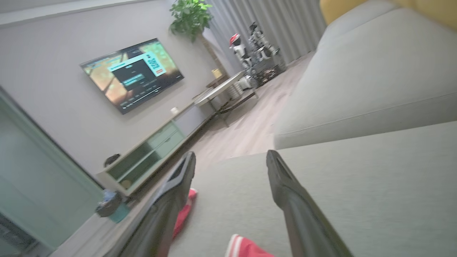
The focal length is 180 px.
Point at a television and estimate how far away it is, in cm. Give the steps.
Position in the image: (132, 73)
Endpoints: (119, 50), (149, 98)
Size in pixels = sqrt((149 - 119)^2 + (98 - 50)^2) = 57 px
Physical size ≈ 72.8 cm
Depth = focal length * physical size / size in pixels = 180 * 72.8 / 57 = 229.9 cm
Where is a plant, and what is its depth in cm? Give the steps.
Position in the image: (191, 14)
Endpoints: (174, 21), (209, 21)
Size in pixels = 209 - 174 = 35 px
Physical size ≈ 60.9 cm
Depth = focal length * physical size / size in pixels = 180 * 60.9 / 35 = 313.2 cm
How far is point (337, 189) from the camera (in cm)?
25.9
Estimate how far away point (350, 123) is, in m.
0.46
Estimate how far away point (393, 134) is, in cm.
29.4
